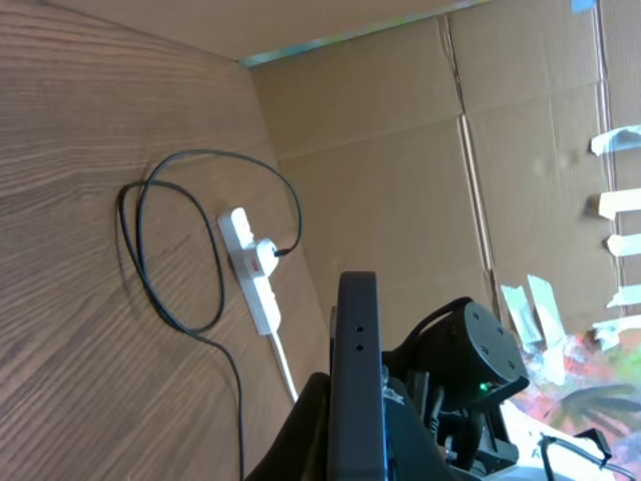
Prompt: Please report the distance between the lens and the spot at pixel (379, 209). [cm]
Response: 104.2 centimeters.

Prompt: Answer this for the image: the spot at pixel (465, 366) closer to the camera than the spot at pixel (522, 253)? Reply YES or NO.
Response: YES.

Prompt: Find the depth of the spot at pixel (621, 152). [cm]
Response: 91.5 centimeters.

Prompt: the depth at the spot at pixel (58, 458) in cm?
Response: 32.5 centimeters.

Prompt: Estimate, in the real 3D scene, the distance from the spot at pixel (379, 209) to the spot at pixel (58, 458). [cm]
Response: 82.2 centimeters.

